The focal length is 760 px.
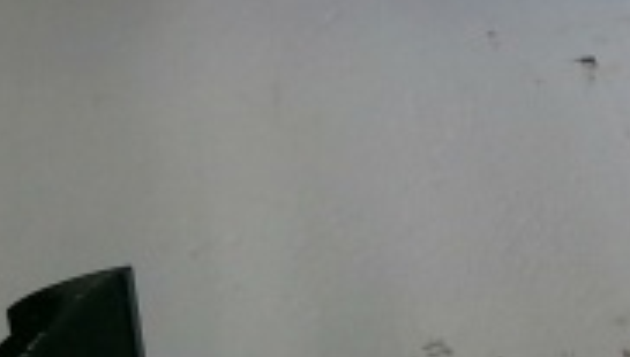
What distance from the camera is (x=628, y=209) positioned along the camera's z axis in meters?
0.27

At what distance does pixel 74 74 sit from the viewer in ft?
1.06

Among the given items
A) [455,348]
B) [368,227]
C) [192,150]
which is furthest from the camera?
[192,150]

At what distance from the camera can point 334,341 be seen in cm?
25.0

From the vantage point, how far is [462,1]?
1.091 feet

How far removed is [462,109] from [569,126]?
43 millimetres

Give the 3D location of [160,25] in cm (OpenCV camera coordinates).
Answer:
(-6.3, -6.3, 33.5)

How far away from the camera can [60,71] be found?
32.4cm

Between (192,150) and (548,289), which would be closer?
(548,289)

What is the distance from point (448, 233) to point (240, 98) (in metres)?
0.10

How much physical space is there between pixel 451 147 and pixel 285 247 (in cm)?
7.5

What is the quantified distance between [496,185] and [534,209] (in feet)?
0.06

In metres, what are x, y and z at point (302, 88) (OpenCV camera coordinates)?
(-0.004, -0.036, 0.311)

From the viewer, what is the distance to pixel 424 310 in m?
0.25

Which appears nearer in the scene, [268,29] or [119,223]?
[119,223]

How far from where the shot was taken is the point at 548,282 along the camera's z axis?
255mm

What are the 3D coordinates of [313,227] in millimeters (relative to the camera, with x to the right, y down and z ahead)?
(0, 18, 274)

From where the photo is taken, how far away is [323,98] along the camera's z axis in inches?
12.09

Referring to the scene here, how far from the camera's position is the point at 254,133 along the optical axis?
300mm

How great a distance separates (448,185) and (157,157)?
0.11 meters

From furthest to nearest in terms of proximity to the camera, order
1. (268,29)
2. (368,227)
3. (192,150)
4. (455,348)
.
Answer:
(268,29) → (192,150) → (368,227) → (455,348)

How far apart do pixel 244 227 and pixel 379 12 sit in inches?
4.63
